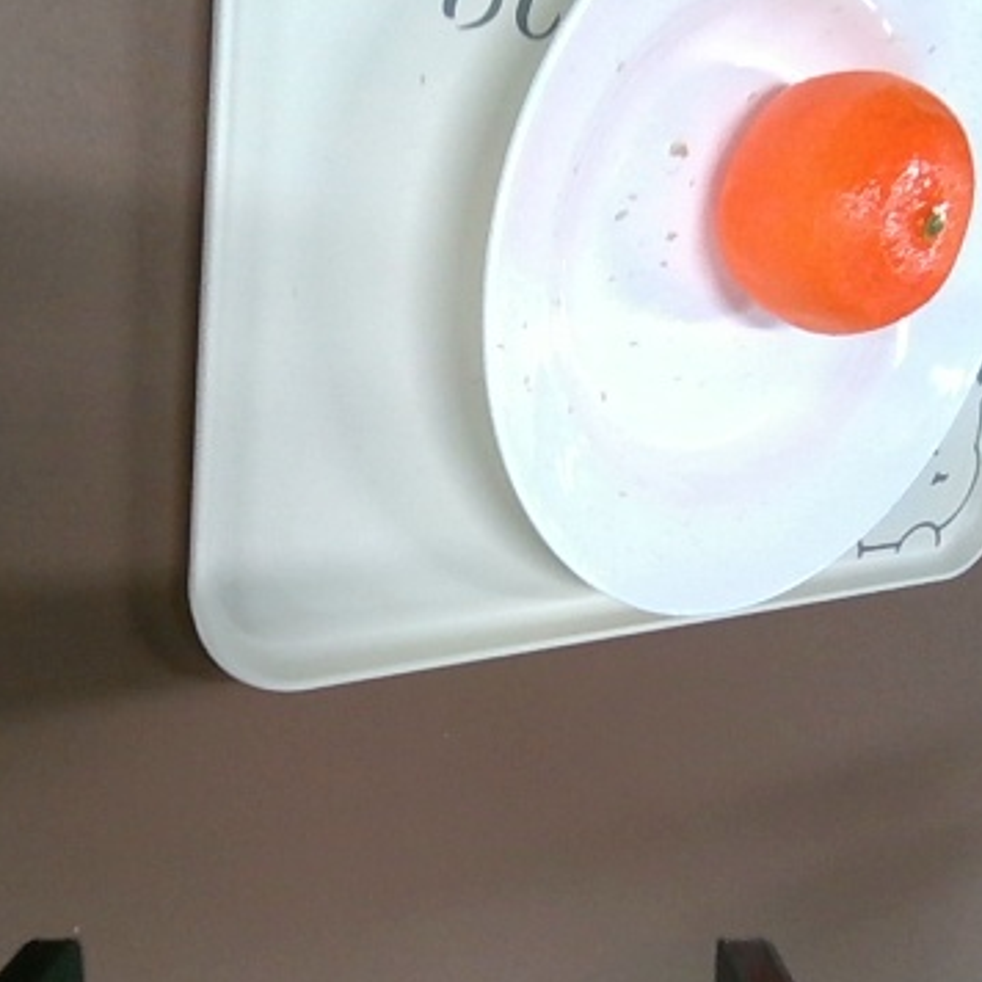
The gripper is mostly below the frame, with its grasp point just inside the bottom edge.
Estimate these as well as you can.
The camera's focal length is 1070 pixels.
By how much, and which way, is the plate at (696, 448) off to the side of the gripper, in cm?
Relative to the jaws, the side-to-side position of the plate at (696, 448) is 8.9 centimeters to the right.

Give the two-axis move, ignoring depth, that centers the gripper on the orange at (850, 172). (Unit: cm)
Before approaching the orange at (850, 172), the arm must first move 11.6 centimeters to the right and 15.8 centimeters up.

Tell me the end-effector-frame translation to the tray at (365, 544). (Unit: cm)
In the end effector's own frame, reaching the tray at (365, 544) takes a move of 2.1 centimeters to the left, 5.2 centimeters up and 16.4 centimeters forward.

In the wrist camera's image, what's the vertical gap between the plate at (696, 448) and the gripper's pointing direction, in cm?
Measured in the wrist cam image, the plate at (696, 448)'s vertical distance from the end effector's aim line is 8.2 centimeters up.

